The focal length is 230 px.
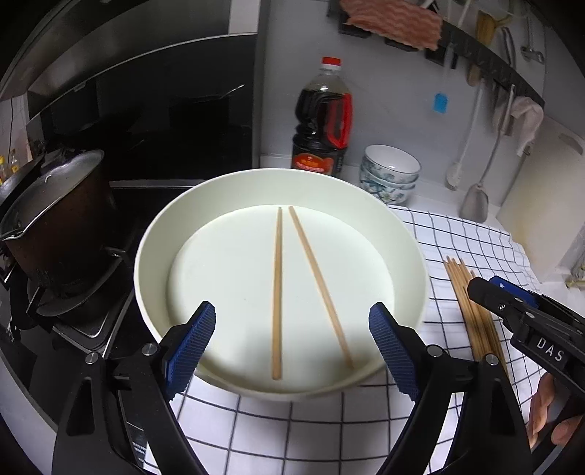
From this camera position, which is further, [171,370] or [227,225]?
[227,225]

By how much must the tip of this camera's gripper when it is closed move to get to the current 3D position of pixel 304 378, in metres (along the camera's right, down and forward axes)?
(0.009, 0.077, 0.033)

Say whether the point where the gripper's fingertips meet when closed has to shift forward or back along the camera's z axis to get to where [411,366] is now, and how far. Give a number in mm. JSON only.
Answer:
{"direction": "back", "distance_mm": 65}

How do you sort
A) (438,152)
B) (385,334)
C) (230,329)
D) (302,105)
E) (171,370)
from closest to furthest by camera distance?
(171,370) < (385,334) < (230,329) < (302,105) < (438,152)

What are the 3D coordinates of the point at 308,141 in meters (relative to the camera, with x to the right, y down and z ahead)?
(0.026, -0.172, 0.346)

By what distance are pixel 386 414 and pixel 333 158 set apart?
14.46 inches

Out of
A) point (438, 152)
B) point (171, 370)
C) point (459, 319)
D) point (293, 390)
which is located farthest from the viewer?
point (438, 152)

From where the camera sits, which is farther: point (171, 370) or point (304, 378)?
point (304, 378)

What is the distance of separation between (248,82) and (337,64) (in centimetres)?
14.7

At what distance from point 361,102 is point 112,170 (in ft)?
1.96

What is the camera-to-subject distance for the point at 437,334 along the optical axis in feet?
0.73

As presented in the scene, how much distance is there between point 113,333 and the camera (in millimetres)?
181

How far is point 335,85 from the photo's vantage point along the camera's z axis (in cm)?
28.8

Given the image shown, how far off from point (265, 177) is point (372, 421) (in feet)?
1.07

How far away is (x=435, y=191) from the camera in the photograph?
0.47 meters

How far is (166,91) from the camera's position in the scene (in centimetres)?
29.1

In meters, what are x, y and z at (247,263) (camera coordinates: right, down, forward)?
(-0.052, 0.022, 0.252)

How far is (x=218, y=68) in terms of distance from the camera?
270 millimetres

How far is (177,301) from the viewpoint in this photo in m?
0.20

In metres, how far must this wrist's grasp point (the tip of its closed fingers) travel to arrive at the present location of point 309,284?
0.11

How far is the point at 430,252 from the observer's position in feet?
1.09

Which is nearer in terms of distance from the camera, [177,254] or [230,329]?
[230,329]

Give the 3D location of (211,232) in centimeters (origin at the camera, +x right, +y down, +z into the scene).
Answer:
(-10.8, -1.6, 28.3)

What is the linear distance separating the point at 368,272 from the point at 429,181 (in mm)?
374

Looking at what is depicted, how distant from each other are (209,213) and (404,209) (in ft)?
1.13

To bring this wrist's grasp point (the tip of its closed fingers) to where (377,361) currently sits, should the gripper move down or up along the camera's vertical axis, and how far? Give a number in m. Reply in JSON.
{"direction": "down", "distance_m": 0.051}

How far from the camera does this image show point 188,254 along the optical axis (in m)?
0.25
